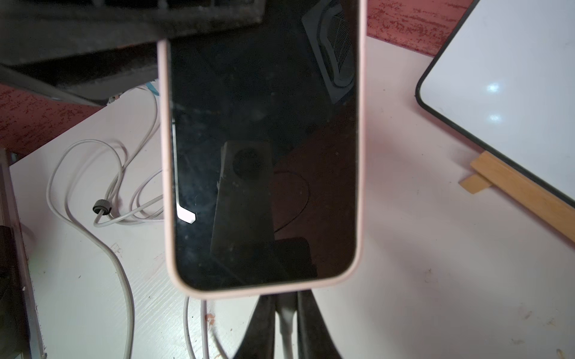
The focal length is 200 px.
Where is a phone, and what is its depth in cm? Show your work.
Position in the image: (262, 92)
Opposite edges: (162, 152), (363, 145)
Span in the image = √((363 − 162)² + (152 − 145)²) = 201 px
Real span ≈ 7.2 cm
Distance = focal length × real span / span in the image = 200 × 7.2 / 201 = 7.2 cm
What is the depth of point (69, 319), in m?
0.245
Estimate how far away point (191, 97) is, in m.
0.069
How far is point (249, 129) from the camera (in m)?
0.071
